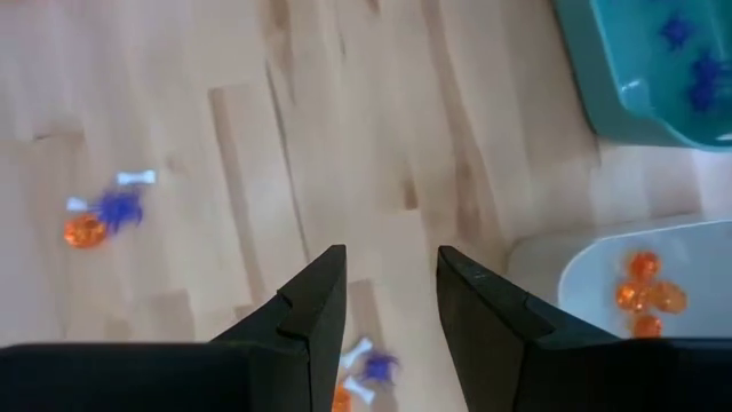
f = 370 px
**Question:** Looking across the image horizontally, which side of the orange trinket @ (85, 230) are the gripper fingers on?
1) left 2) right
**Answer:** 2

**Question:** To avoid a collision with the teal bin @ (642, 84), should the gripper sidestep left or right?
1) left 2) right
**Answer:** 1

**Question:** Which way does the bone @ (364, 347) have to go in the picture to reach the orange trinket @ (85, 230)? Up or down?
1) down 2) up
**Answer:** 2

**Question:** Is the bone @ (364, 347) to the left or right of the orange trinket @ (85, 230) in the image?
1) right 2) left
**Answer:** 1

